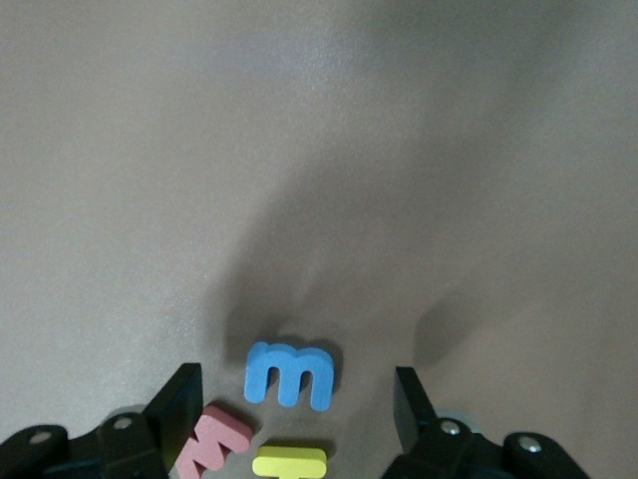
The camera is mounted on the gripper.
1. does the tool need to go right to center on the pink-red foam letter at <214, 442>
Nope.
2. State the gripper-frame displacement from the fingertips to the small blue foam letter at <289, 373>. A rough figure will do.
Left: 0 centimetres, up: 1 centimetre and back: 1 centimetre.
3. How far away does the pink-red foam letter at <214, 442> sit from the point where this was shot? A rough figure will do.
About 16 centimetres.
